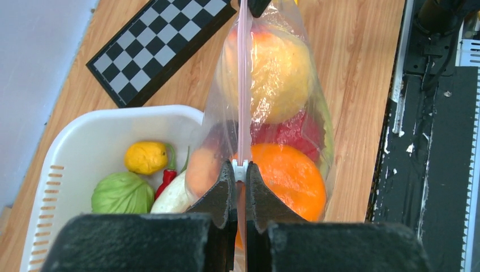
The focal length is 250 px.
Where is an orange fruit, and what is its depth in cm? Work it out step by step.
Pixel: (288, 176)
Edge pixels: (260, 144), (323, 207)
Apparent size = √((323 − 260)² + (207 − 144)²) = 89 px
Actual size ≈ 6.1 cm
Distance from the camera = focal length × actual size ÷ apparent size = 250 × 6.1 ÷ 89 = 17.1 cm
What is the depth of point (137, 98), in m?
0.50
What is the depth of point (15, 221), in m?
0.53
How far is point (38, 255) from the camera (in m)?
0.34
